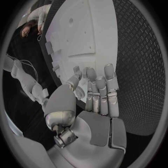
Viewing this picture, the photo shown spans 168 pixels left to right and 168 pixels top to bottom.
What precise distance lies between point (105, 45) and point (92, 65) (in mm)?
52

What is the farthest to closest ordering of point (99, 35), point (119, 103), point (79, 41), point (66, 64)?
point (66, 64), point (119, 103), point (79, 41), point (99, 35)

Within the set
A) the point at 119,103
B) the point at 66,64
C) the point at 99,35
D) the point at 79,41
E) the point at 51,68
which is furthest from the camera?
the point at 51,68

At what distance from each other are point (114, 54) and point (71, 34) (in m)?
0.119

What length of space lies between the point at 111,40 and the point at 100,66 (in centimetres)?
5.6

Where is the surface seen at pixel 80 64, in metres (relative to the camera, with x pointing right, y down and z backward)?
(-0.012, -0.048, -0.138)

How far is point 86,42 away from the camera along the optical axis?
0.093 meters

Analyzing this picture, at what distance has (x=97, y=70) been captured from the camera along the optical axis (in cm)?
12.5

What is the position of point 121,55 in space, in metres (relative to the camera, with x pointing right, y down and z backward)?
(0.078, -0.048, -0.075)

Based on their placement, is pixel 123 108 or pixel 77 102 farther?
pixel 77 102

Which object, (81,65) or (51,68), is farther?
(51,68)

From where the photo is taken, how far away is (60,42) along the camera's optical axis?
0.147 m

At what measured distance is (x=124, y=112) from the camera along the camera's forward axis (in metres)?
0.135

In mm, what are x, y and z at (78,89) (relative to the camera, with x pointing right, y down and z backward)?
(-27, 22, -220)

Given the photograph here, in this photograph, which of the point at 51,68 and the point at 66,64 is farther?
the point at 51,68

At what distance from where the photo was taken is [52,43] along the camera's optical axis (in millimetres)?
171

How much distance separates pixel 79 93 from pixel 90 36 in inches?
7.67

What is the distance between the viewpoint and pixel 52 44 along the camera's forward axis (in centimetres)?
17.5

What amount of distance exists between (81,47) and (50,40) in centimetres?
22.0

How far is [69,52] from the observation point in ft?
0.458

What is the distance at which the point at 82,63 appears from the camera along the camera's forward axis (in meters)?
0.132

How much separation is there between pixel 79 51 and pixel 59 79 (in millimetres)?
364

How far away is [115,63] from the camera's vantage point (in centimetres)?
8.7
